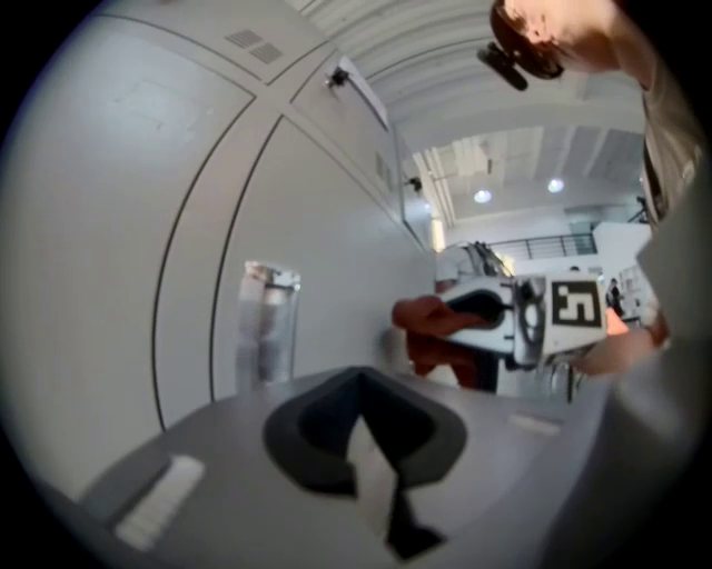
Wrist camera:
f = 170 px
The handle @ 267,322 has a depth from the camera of 104 millimetres.
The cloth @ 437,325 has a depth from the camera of 152 millimetres.
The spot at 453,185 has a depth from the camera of 4468 millimetres.
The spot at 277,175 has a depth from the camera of 113 millimetres.
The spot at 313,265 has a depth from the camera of 140 millimetres.
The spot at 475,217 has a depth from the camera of 5421 millimetres.
